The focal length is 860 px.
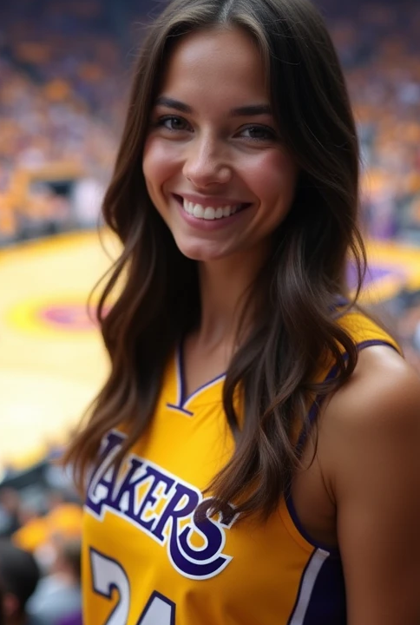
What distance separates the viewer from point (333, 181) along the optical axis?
111cm

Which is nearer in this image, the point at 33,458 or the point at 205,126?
the point at 205,126

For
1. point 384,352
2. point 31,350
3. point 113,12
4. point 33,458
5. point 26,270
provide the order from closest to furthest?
point 384,352
point 33,458
point 31,350
point 26,270
point 113,12

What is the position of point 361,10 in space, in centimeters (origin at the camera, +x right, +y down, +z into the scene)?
(337, -671, 1935)

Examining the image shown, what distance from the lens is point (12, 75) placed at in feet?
60.1

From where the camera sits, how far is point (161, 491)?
3.87ft

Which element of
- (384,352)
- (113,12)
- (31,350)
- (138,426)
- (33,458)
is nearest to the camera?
(384,352)

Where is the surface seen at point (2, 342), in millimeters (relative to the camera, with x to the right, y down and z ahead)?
(-2313, 334, 9636)

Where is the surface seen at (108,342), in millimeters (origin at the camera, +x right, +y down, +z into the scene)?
(-170, 50, 1453)

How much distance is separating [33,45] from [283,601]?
1957 centimetres

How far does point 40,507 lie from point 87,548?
468cm

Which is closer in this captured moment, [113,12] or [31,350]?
[31,350]

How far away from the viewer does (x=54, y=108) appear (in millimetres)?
18463

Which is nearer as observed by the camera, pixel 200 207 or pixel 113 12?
pixel 200 207

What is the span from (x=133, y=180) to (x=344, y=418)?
524 millimetres

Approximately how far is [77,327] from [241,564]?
9.39 m

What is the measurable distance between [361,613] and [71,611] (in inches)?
85.2

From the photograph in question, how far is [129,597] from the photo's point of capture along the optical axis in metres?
1.20

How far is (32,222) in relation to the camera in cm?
1407

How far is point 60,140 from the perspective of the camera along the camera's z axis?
17582 millimetres

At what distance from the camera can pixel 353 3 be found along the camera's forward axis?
1941cm

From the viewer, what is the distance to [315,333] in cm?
108

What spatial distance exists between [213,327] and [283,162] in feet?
1.11
